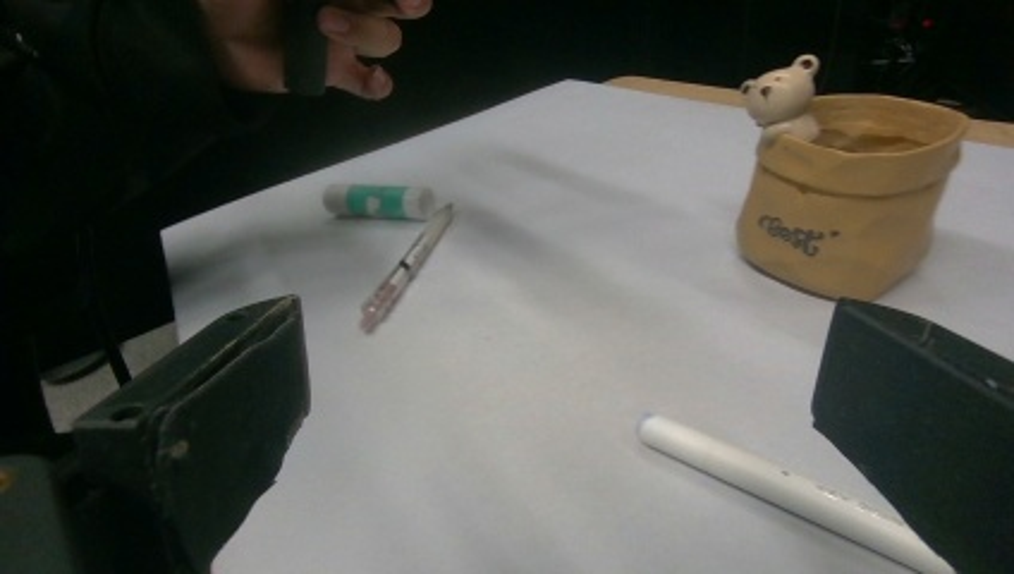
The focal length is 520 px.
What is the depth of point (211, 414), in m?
0.064
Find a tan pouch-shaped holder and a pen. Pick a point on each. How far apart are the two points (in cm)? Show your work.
Tan pouch-shaped holder: at (847, 190), depth: about 21.7 cm
Pen: at (379, 304), depth: about 31.6 cm
Offset in the image plane: about 22.7 cm
Depth offset = 31.6 - 21.7 = 9.9 cm
Straight-line distance = sqrt(offset in the image plane^2 + depth offset^2) = sqrt(22.7^2 + 9.9^2) = 24.8 cm
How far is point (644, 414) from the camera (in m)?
0.217
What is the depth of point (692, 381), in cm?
22.7
